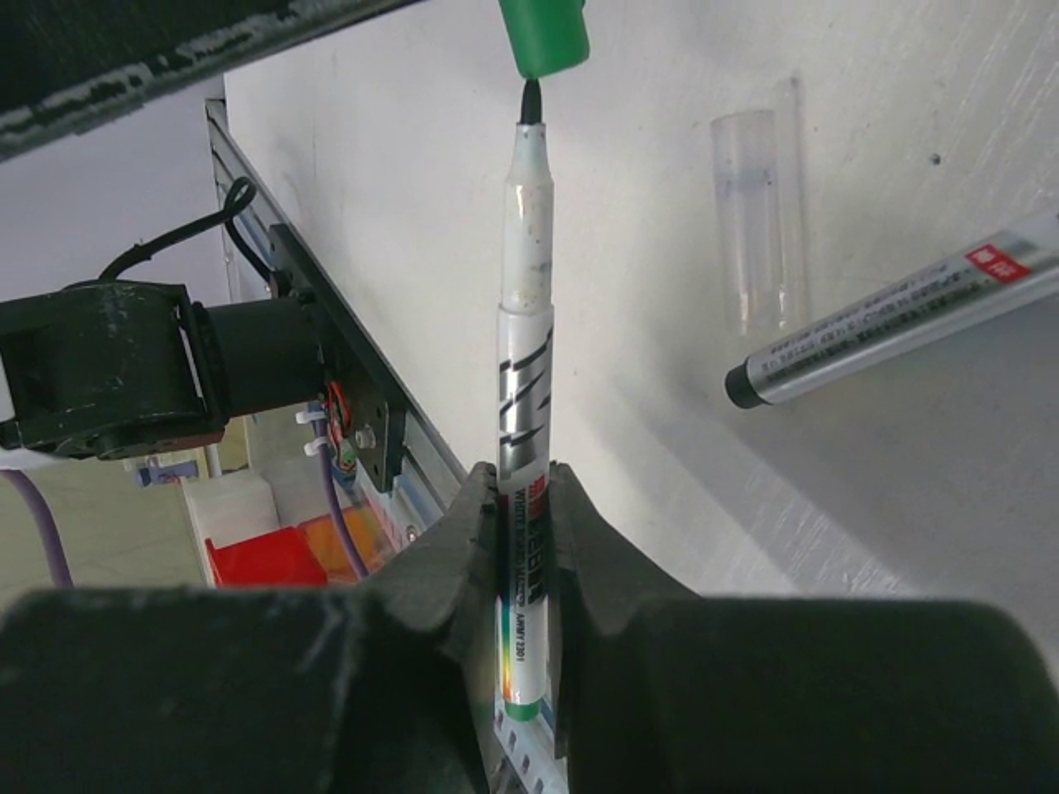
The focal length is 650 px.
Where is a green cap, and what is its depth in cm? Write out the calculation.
Pixel: (546, 28)
Opposite edges: (509, 40), (587, 31)
Size in the image = sqrt((587 - 509)**2 + (40 - 31)**2) = 79 px
True size ~ 1.1 cm
Distance = focal length * true size / size in the image = 650 * 1.1 / 79 = 9.1 cm
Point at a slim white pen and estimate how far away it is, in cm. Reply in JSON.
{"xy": [523, 339], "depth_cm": 10.9}
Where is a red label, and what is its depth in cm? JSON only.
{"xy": [990, 260], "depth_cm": 8.4}
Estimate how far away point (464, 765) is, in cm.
7.6
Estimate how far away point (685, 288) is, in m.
0.14
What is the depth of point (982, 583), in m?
0.10
